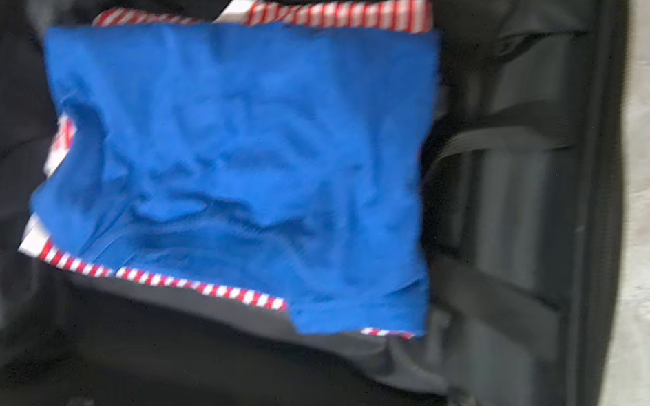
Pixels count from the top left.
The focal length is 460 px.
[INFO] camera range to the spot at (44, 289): 31 centimetres
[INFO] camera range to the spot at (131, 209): 29 centimetres
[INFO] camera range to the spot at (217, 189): 30 centimetres
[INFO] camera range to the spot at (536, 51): 26 centimetres
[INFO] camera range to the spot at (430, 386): 28 centimetres
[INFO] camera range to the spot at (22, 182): 30 centimetres
